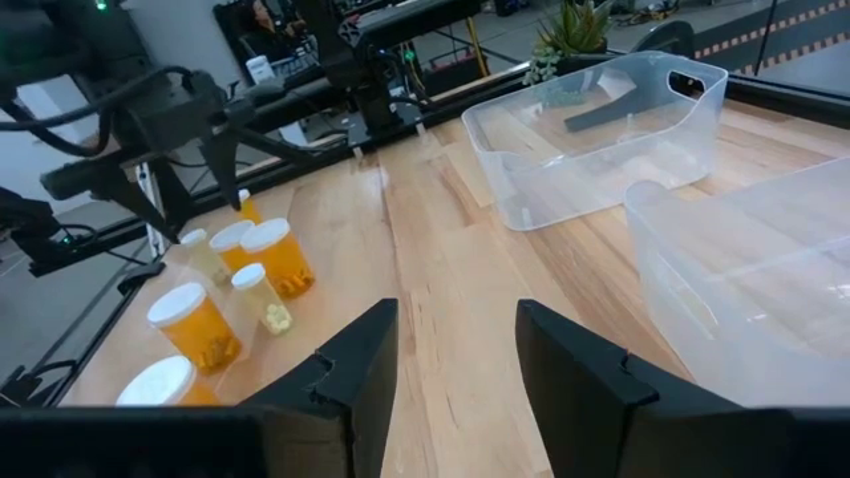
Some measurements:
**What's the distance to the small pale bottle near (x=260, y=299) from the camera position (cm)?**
34.9 cm.

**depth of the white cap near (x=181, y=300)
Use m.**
0.334 m.

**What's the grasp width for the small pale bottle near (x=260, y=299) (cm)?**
2.8 cm.

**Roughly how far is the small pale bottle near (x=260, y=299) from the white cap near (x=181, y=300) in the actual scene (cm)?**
5.9 cm.

